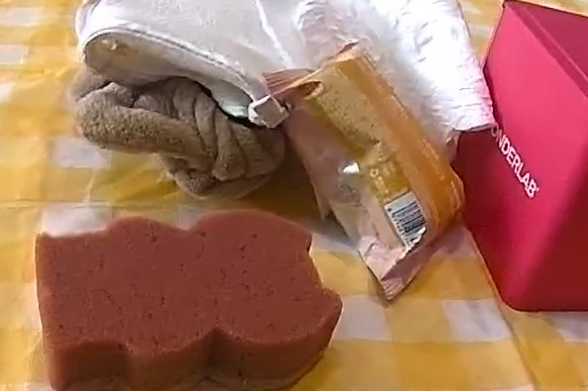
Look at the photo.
- If the picture were rotated 90 degrees to the right, would the yellow snack packet at <378, 153> sit above or below the brown sponge?
1) above
2) below
- 2
- After spinning the image a half circle, would the tan knotted towel at <169, 127> lie right or left of centre?
1) right
2) left
- 1
- If a detector's box slid from the yellow snack packet at <378, 153> onto the brown sponge by mistake, did it slide right or left?
1) right
2) left
- 2
- Say the tan knotted towel at <169, 127> is blown leftward. Does it drift toward the edge or the middle of the image?
1) the middle
2) the edge
- 2
